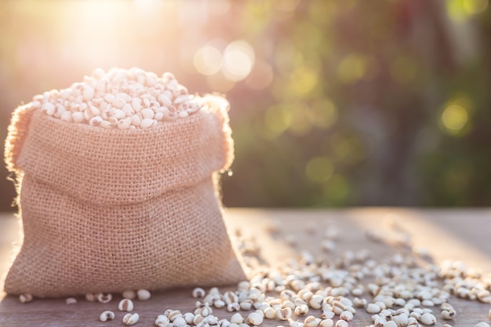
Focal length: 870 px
What distance is the small burlap bag from the camera at, in cm? Answer: 39.8 centimetres.
At what distance from the camera does point (x=58, y=261) appear, in cm? Answer: 40.4 centimetres.
what is distance of point (x=78, y=99) to the camera
[cm] Answer: 40.4 centimetres.
Point (x=55, y=118) is how far from the small burlap bag at (x=120, y=204), in cm? Answer: 5.0 centimetres.
What's the camera depth reading for point (x=55, y=118), in cm? Answer: 40.0 centimetres.
Give the depth of point (x=86, y=259) relative to the camera. [cm] Answer: 40.2 centimetres.
